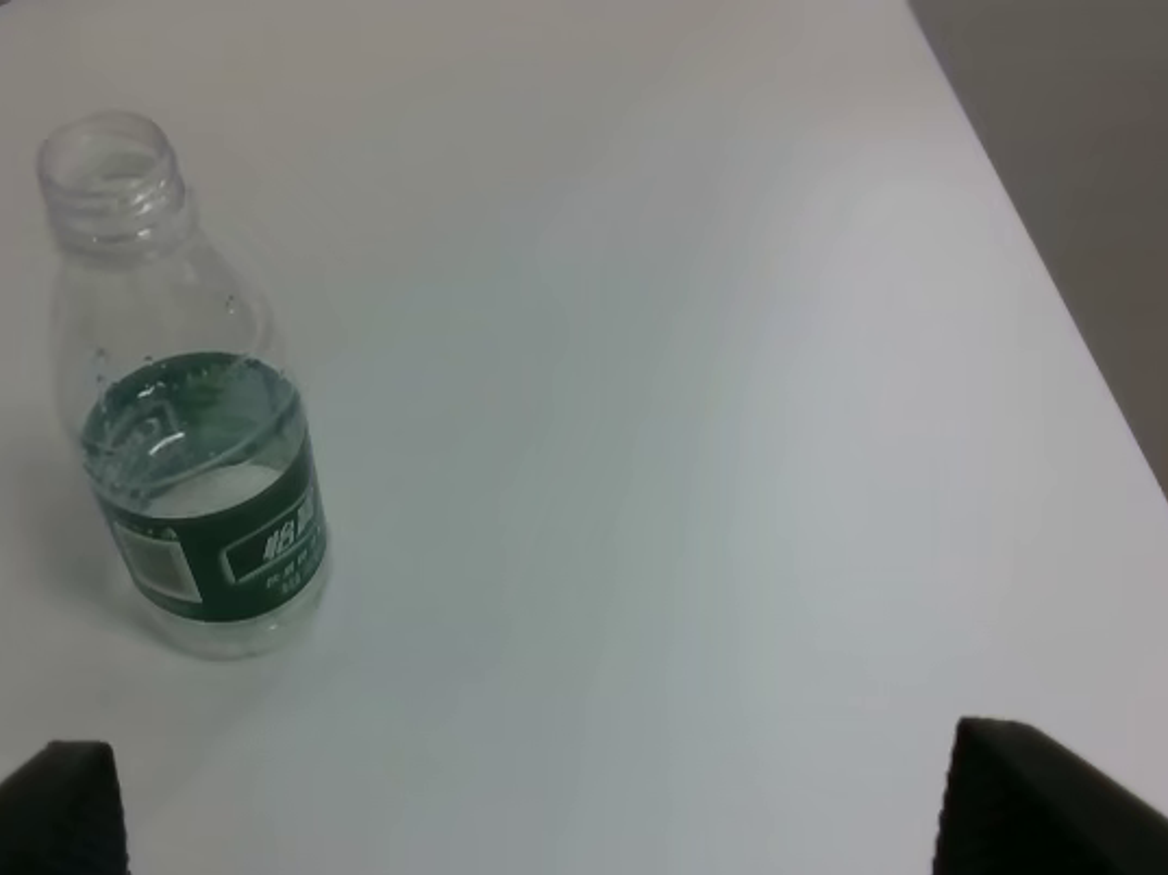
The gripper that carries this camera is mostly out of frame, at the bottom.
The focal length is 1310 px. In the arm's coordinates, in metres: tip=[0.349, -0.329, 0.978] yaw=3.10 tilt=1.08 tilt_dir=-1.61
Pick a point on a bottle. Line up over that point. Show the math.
Bottle: at (183, 436)
Going straight down, the gripper lands: below the image
Offset right in the image ≈ -0.082 m
Offset up in the image ≈ 0.171 m
Image right, in the arm's axes = (cos(yaw), sin(yaw)) = (cos(3.10), sin(3.10)) = (-0.999, 0.042)
Image up, in the arm's axes = (-sin(yaw), cos(yaw)) = (-0.042, -0.999)
Move = offset right · image right + offset up · image up = -0.082 · (-0.999, 0.042) + 0.171 · (-0.042, -0.999) = (0.075, -0.174) m
New position = tip + move = (0.349, -0.329) + (0.075, -0.174) = (0.424, -0.503) m
Distance to move = √(0.075² + (-0.174)²) = 0.189 m
Lined up before moving (within 0.02 m)? 0.189 ≥ 0.02, so no
